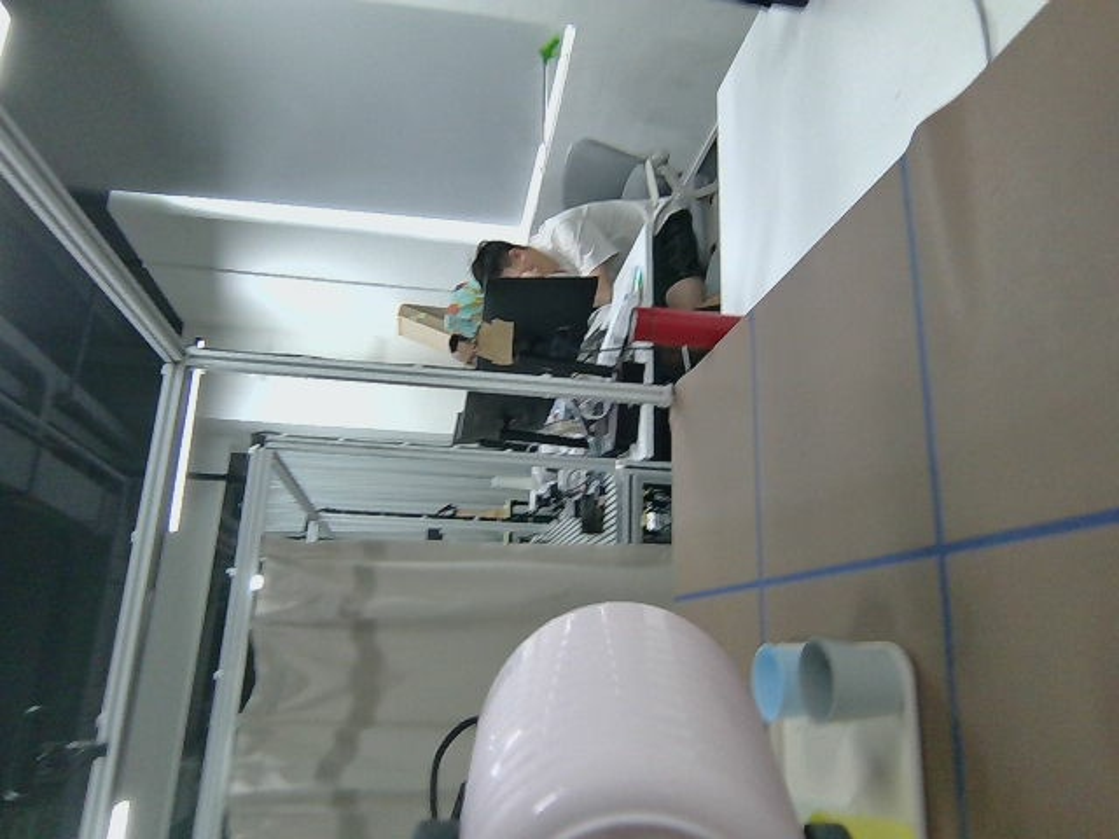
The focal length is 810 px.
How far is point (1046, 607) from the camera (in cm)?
59.7
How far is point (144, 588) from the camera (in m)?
1.33
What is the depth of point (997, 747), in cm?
63.5
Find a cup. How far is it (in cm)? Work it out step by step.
Pixel: (848, 680)
Endpoints: (799, 679), (901, 679)
Span in the image = 901 - 799 = 102 px
Real span ≈ 9.2 cm
Depth = focal length × real span / span in the image = 810 × 9.2 / 102 = 73.1 cm
